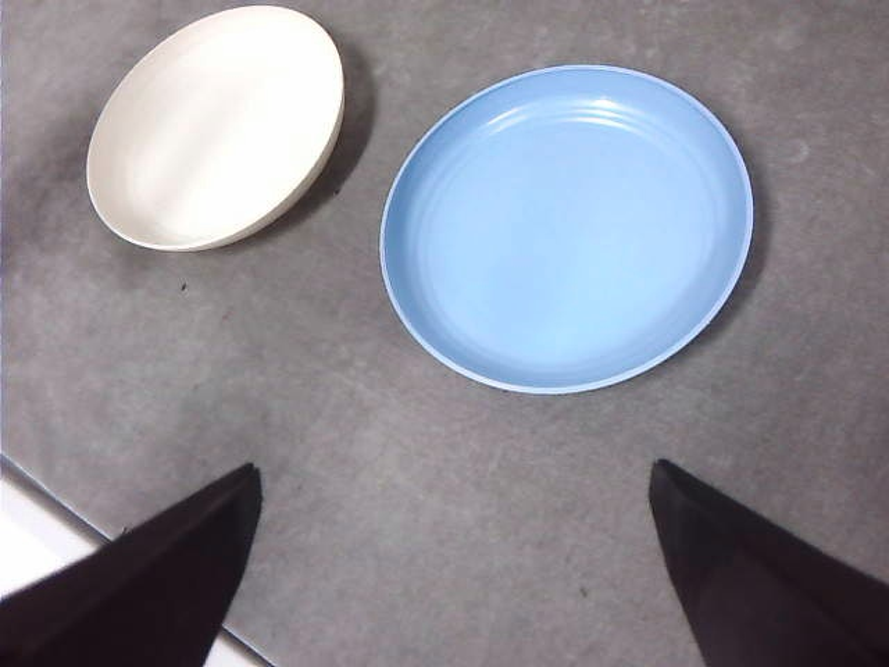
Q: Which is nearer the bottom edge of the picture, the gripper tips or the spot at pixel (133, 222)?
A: the gripper tips
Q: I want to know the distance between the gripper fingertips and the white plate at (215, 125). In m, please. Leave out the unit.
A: 0.425
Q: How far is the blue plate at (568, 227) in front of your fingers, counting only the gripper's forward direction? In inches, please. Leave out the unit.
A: 10.0
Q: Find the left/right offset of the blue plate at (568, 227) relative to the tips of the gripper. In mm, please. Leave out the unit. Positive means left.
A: -65
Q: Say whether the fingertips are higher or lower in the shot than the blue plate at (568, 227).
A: lower
